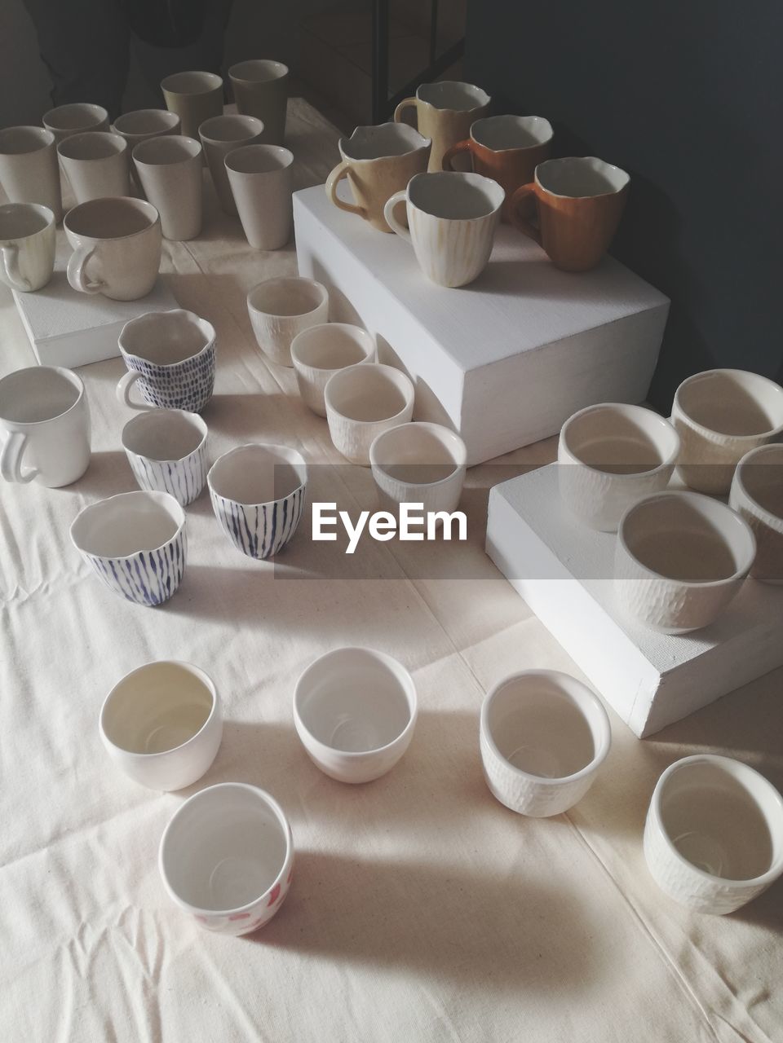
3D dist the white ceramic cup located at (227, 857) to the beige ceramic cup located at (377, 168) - 60.5 centimetres.
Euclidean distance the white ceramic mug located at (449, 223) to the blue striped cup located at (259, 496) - 26.7 centimetres.
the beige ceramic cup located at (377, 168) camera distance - 119.6 centimetres.
